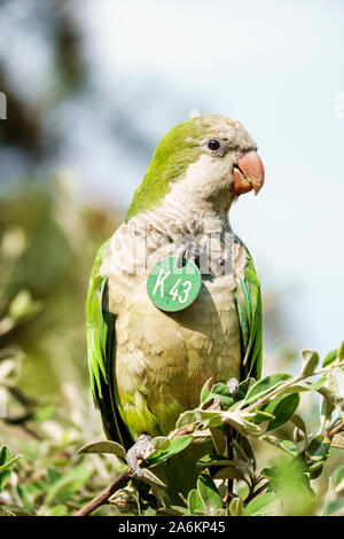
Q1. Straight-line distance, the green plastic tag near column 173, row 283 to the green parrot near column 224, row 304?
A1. 2.8 cm

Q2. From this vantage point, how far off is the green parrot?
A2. 40.9 cm

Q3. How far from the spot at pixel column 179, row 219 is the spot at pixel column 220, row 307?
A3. 4.5 cm

